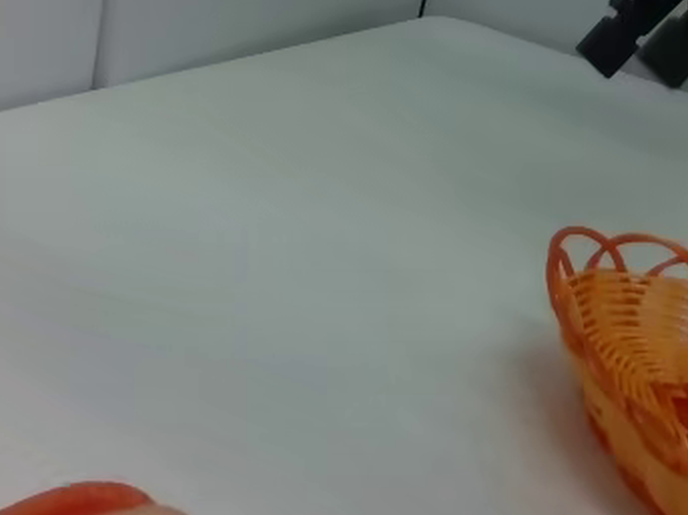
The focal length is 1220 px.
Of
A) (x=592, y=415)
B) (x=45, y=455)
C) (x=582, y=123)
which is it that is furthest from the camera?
(x=582, y=123)

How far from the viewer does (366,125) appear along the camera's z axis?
2.169 feet

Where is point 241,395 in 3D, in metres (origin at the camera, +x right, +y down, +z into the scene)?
(-0.033, 0.045, 0.394)

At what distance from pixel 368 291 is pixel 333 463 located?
118 mm

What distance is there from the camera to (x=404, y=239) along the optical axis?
0.532 meters

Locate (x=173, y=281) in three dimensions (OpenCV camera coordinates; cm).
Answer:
(-6.4, 0.9, 45.5)

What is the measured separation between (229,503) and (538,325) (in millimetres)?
181

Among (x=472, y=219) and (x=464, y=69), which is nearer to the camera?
(x=472, y=219)

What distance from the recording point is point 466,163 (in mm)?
636

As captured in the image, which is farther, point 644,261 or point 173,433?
point 644,261

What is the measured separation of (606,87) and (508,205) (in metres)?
0.272

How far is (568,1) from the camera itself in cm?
86.9

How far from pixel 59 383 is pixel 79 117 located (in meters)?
0.235

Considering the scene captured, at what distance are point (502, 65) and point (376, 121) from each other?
0.643 feet

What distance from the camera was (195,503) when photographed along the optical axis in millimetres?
342

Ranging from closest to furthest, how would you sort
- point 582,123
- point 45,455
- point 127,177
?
point 45,455
point 127,177
point 582,123

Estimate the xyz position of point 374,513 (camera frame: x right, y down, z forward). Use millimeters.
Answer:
(9, 73, 354)

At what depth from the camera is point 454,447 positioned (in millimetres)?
393

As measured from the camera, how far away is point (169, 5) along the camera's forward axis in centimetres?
64.4

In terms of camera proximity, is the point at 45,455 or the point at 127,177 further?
the point at 127,177

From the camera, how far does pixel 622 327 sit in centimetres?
43.6

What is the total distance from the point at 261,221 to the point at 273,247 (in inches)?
0.94

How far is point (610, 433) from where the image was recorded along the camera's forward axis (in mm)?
390
